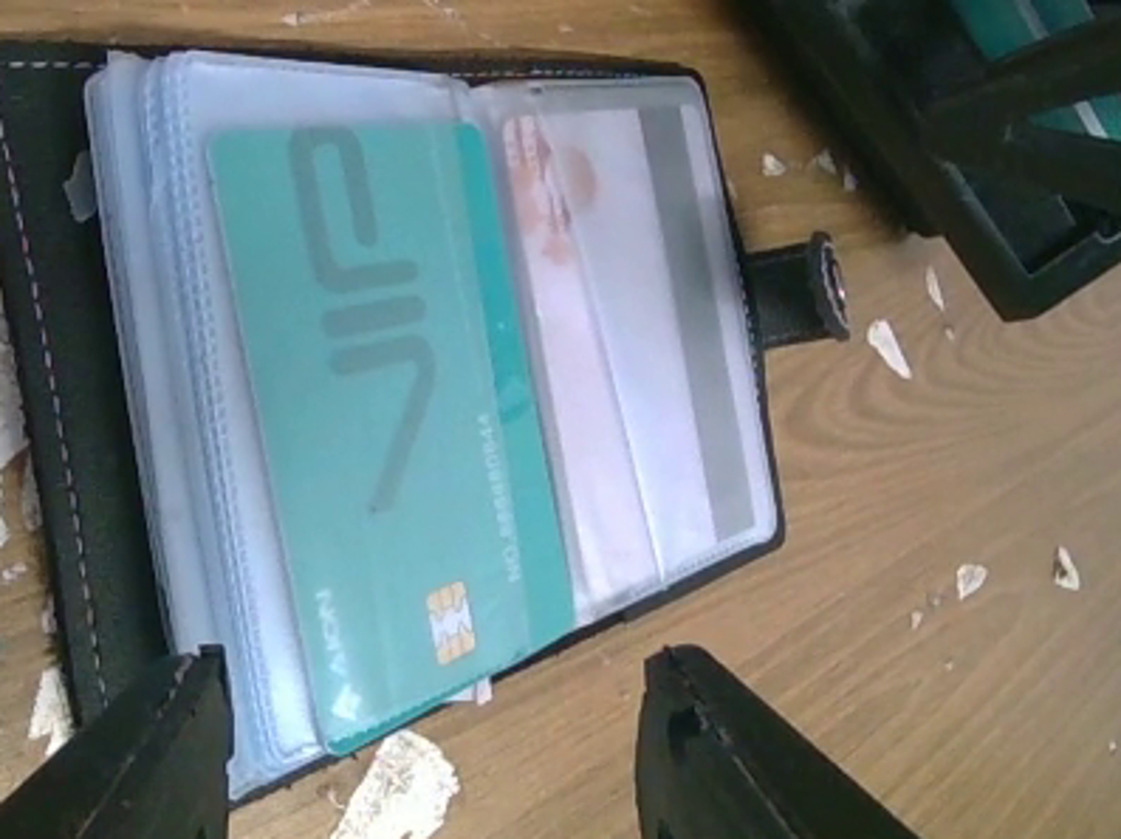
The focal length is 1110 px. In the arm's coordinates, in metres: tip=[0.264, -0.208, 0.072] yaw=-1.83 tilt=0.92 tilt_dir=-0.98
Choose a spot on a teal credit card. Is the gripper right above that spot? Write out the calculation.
Teal credit card: pixel (362, 233)
Where the gripper would land: (124, 666)
Offset right in the picture ≈ 0.030 m
Offset up in the picture ≈ 0.060 m
Picture right, in the arm's axes = (cos(yaw), sin(yaw)) = (cos(-1.83), sin(-1.83)) = (-0.256, -0.967)
Picture up, in the arm's axes = (-sin(yaw), cos(yaw)) = (0.967, -0.256)
Move = offset right · picture right + offset up · picture up = 0.030 · (-0.256, -0.967) + 0.060 · (0.967, -0.256) = (0.050, -0.044) m
Goal = tip + move = (0.264, -0.208) + (0.050, -0.044) = (0.314, -0.252) m
Length of the move = √(0.050² + (-0.044)²) = 0.067 m
Lined up (within 0.02 m)? 0.067 ≥ 0.02, so no
